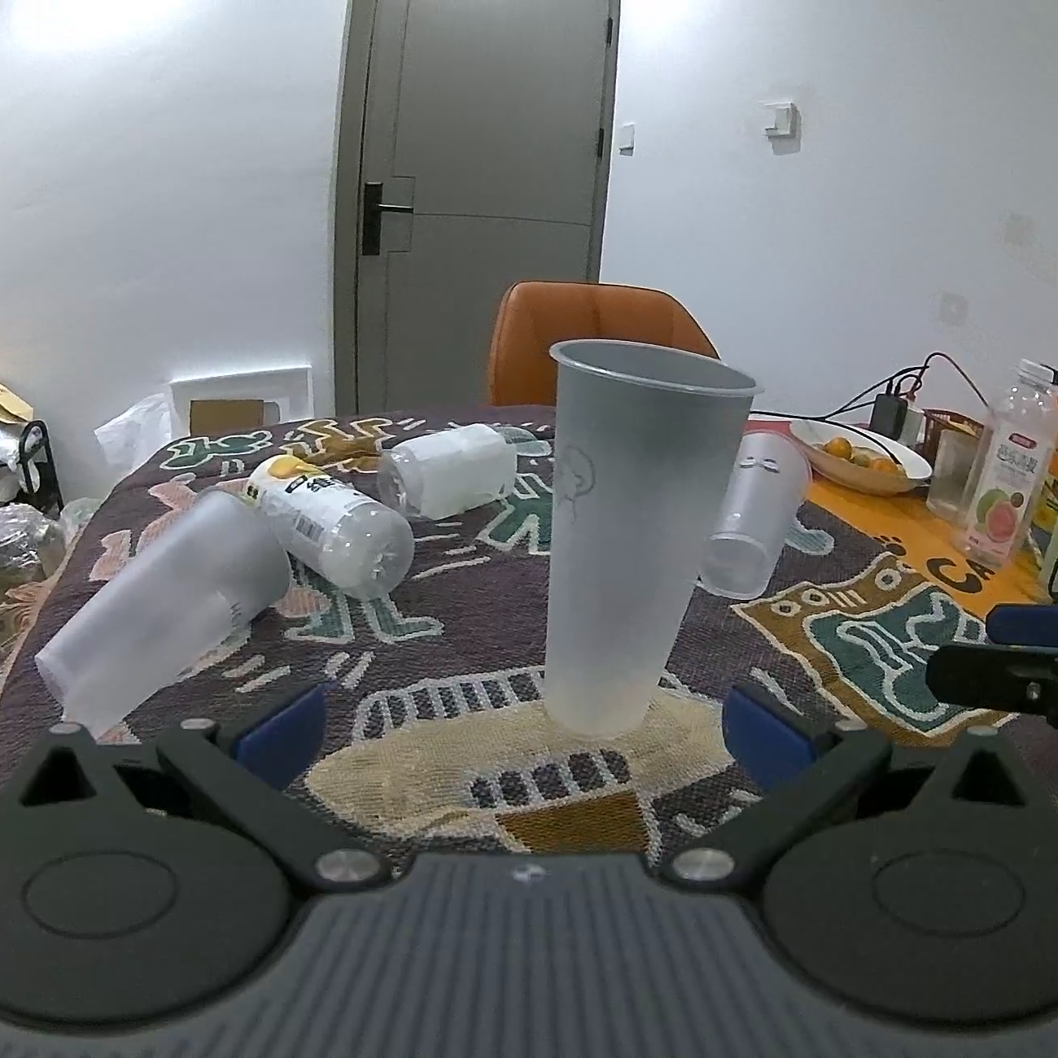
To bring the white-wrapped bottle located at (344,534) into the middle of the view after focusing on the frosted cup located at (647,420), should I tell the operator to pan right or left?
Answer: left
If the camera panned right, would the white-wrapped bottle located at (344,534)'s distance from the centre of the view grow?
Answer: yes
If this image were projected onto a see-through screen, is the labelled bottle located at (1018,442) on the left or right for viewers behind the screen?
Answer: left
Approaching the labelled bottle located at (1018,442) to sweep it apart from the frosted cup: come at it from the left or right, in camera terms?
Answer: left
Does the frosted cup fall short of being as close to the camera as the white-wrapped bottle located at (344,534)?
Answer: no
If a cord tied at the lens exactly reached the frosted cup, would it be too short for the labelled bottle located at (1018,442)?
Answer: yes
